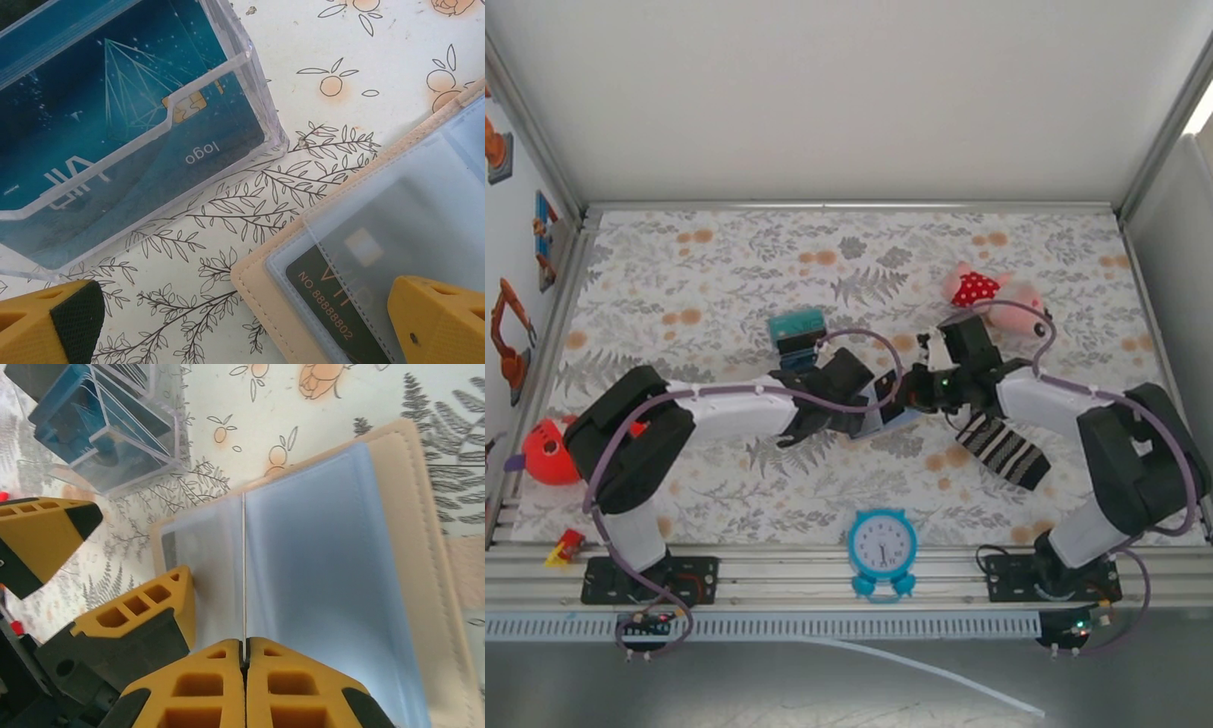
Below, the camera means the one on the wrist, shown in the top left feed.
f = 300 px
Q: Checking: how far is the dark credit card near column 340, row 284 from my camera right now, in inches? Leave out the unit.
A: 4.0
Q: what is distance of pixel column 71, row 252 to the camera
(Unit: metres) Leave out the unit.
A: 0.108
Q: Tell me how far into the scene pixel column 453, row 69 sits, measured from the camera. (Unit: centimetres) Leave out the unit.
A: 10.8
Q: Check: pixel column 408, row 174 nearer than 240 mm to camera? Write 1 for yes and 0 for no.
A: 1
